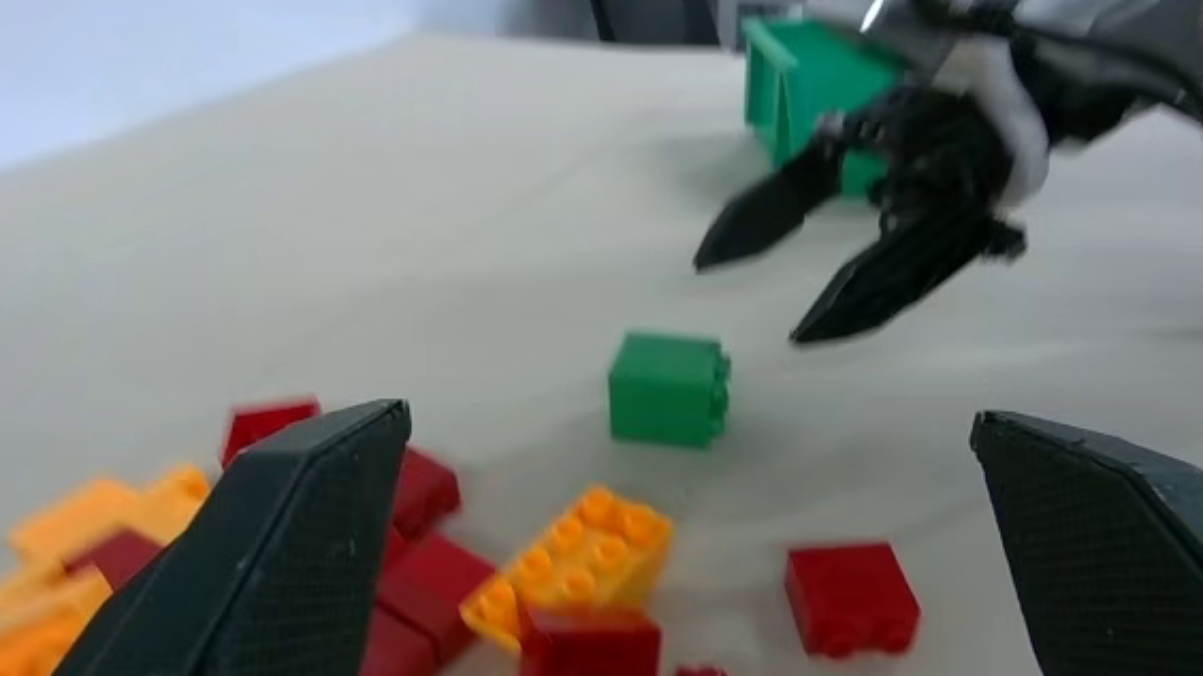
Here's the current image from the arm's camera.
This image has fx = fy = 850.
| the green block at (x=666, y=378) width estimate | 4 cm |
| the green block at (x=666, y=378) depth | 30 cm |
